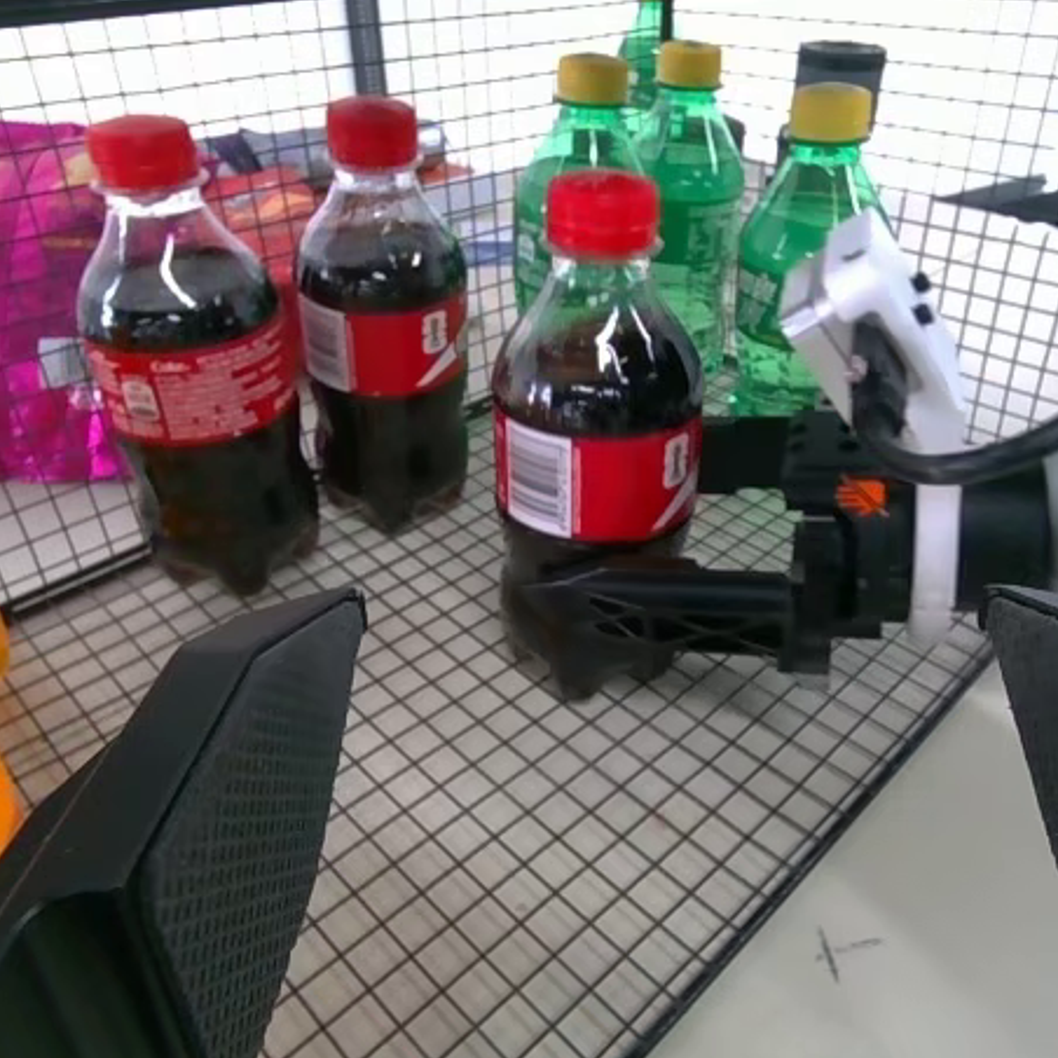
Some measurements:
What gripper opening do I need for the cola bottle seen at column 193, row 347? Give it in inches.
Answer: 2.3 in
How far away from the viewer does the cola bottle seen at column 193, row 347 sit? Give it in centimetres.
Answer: 27.7 cm
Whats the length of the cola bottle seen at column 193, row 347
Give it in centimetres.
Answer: 15.3 cm
